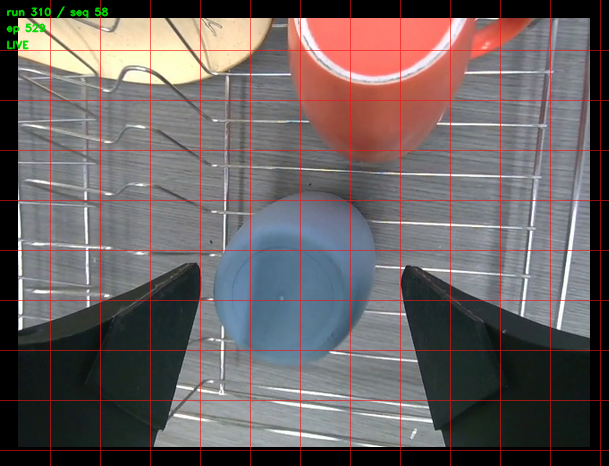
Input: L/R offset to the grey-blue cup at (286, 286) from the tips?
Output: 4 mm left
